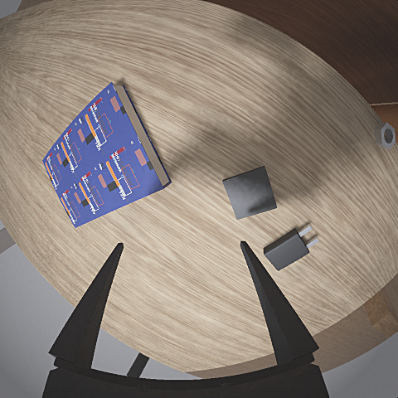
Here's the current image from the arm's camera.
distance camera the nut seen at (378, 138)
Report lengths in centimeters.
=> The depth is 12.3 cm.
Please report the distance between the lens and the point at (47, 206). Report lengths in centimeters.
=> Estimated at 30.5 cm.
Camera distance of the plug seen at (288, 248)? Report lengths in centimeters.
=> About 19.1 cm.
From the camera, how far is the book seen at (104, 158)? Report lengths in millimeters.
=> Maybe 192 mm.
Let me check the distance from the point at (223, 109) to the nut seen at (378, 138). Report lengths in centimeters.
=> The distance is about 18.1 cm.
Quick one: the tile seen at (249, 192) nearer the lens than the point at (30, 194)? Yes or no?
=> Yes
